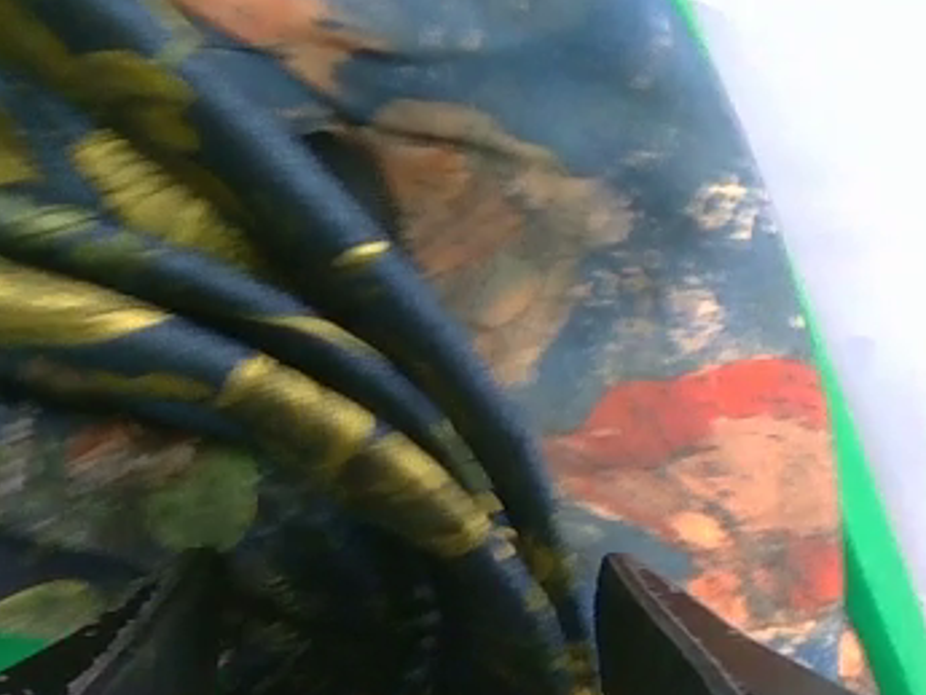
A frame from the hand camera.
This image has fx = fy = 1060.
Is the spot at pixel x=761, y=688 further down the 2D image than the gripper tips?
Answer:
Yes.
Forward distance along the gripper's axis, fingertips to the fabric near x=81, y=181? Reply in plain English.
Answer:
The fabric near x=81, y=181: 2.4 cm.
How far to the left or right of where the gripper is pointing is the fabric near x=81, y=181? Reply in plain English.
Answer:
Around 3.9 cm left.
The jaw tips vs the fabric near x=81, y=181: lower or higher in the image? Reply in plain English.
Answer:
In the image, the jaw tips appear lower than the fabric near x=81, y=181.
